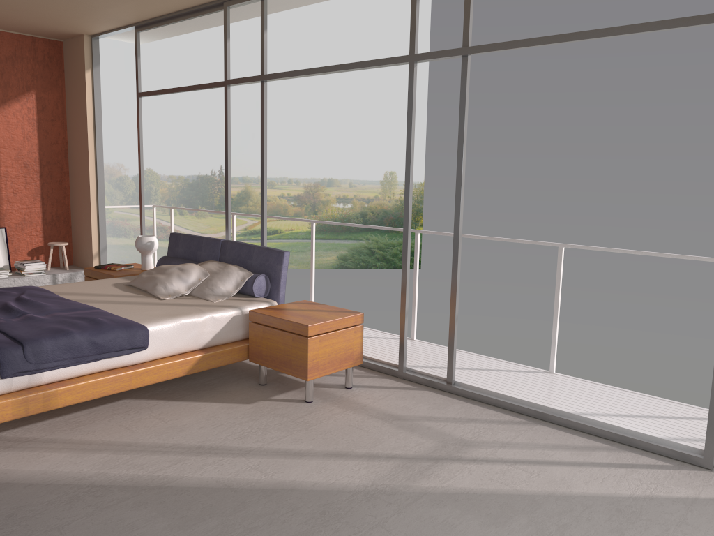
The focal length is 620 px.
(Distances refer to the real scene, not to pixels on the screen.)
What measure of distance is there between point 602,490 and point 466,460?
704mm

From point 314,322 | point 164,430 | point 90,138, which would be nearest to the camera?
point 164,430

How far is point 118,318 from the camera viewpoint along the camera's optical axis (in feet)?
13.4

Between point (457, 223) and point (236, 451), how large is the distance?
213cm

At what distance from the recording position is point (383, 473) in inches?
129

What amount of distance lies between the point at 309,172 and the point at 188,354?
2108 cm

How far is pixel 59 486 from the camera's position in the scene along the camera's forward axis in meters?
3.07

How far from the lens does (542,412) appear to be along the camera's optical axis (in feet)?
13.2

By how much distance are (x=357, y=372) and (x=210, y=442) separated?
1.61 m

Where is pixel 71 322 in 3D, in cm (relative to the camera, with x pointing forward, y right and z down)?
(387, -179, 34)

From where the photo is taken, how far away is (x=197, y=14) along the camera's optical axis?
6.15 m

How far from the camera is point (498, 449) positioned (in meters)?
3.59

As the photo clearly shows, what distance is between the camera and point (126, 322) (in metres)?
4.00

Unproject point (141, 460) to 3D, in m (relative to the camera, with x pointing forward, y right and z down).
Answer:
(3.36, -1.17, 1.04)

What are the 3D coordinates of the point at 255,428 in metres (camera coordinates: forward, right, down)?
(3.81, -0.62, 0.99)

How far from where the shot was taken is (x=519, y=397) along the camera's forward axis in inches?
167

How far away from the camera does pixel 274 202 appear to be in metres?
24.8

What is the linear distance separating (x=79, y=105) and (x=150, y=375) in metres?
5.07

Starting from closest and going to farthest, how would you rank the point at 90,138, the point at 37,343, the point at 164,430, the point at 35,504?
the point at 35,504
the point at 37,343
the point at 164,430
the point at 90,138

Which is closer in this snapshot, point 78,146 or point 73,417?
point 73,417

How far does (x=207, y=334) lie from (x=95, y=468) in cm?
130

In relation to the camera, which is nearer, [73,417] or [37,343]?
[37,343]
